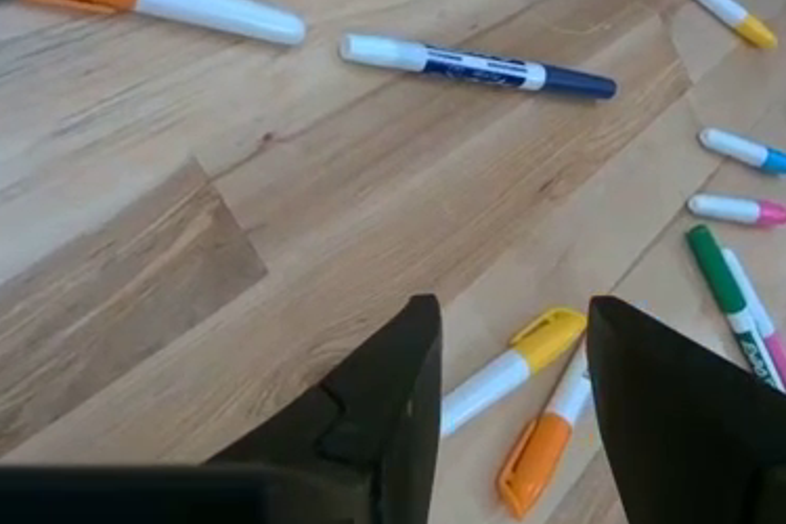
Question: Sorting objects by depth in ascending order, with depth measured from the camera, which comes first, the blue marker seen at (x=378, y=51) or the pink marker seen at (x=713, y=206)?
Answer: the blue marker

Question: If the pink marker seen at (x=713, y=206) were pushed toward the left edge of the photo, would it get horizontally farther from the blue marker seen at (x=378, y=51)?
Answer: no

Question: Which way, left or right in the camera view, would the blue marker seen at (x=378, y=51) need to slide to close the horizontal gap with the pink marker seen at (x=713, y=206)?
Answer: right

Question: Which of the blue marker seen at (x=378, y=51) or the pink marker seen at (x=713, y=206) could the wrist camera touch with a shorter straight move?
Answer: the blue marker

